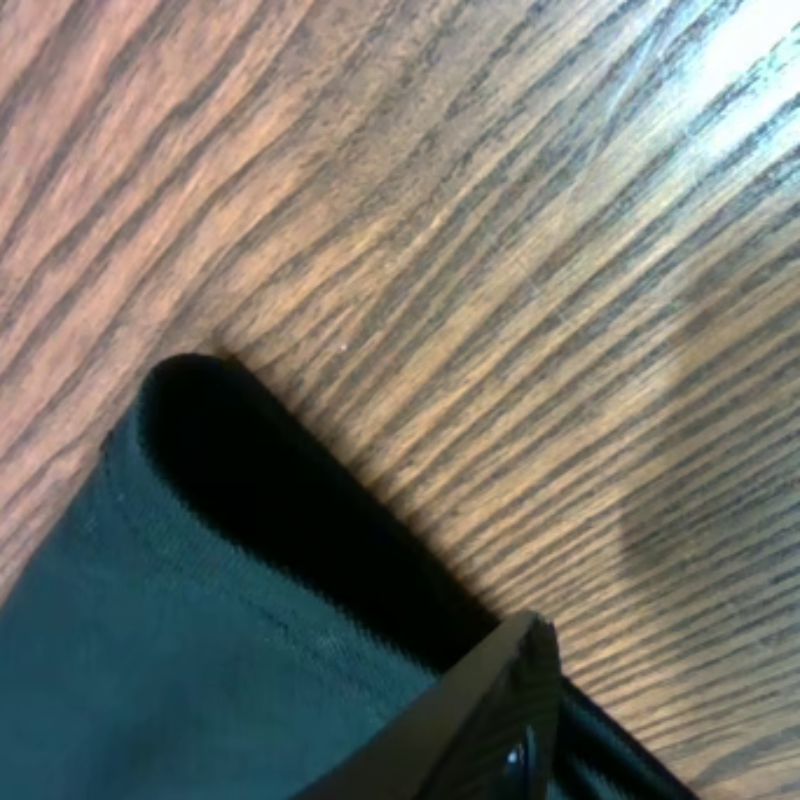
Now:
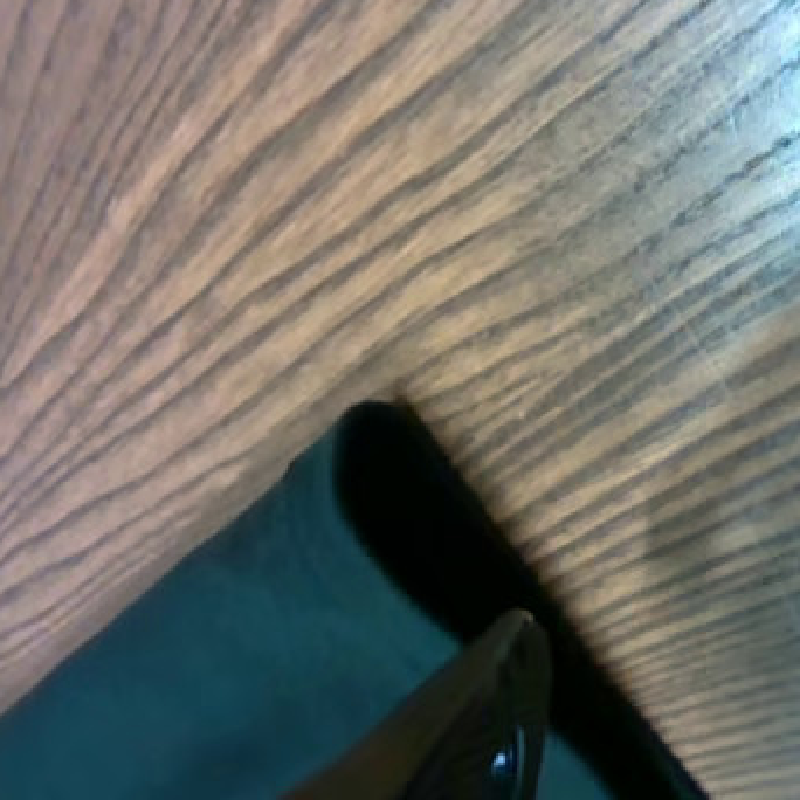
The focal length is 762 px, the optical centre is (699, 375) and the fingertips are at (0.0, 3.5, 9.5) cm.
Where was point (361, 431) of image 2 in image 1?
[173, 386]
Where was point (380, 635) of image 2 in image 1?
[239, 597]
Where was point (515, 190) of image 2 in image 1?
[285, 103]
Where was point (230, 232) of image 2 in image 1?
[3, 194]
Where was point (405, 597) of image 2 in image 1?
[248, 552]
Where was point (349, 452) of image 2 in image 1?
[159, 408]
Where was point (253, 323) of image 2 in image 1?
[54, 293]
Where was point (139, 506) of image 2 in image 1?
out of view
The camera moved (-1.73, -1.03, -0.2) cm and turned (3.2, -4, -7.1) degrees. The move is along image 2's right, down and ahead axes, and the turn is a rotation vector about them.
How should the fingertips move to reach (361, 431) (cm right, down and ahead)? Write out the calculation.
In image 1: (173, 386)
Lens distortion: small
Corrected for the turn = (173, 386) rotated by (-3.2, 4, 7.1) degrees = (248, 368)
Disparity in x = 248 - 361 = -113 px
Pixels from centre = 248 - 699 = -451 px
Depth = (focal length · move right - pixels from centre · move ahead) / disparity = (762 · (-1.73) - (-451) · (-0.2)) / (-113) = (-1318.26 - 90.2) / (-113) = -1408.46 / (-113) = 12.5 cm
Right of the camera = (x - centre x) · depth / focal length = (361 - 699) · 12.5 / 762 = -5.5 cm
Down from the camera = (y - centre y) · depth / focal length = (431 - 375) · 12.5 / 762 = 0.9 cm
From the fingertips = (right, down, depth) - fingertips = (-5.5, 0.9, 12.5) - (0.0, 3.5, 9.5) = (-5.5, -2.6, 3.0) cm
If I closed now, would that point be between the fingertips? no
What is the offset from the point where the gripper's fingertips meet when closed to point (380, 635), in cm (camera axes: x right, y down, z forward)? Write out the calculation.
In image 1: (239, 597)
Lens distortion: small
Corrected for the turn = (239, 597) rotated by (-3.2, 4, 7.1) degrees = (277, 580)
Disparity in x = 277 - 380 = -103 px
Pixels from centre = 277 - 699 = -422 px
Depth = (focal length · move right - pixels from centre · move ahead) / disparity = (762 · (-1.73) - (-422) · (-0.2)) / (-103) = (-1318.26 - 84.4) / (-103) = -1402.66 / (-103) = 13.6 cm
Right of the camera = (x - centre x) · depth / focal length = (380 - 699) · 13.6 / 762 = -5.7 cm
Down from the camera = (y - centre y) · depth / focal length = (635 - 375) · 13.6 / 762 = 4.6 cm
From the fingertips = (right, down, depth) - fingertips = (-5.7, 4.6, 13.6) - (0.0, 3.5, 9.5) = (-5.7, 1.1, 4.1) cm
If I closed now, would that point be between the fingertips? no
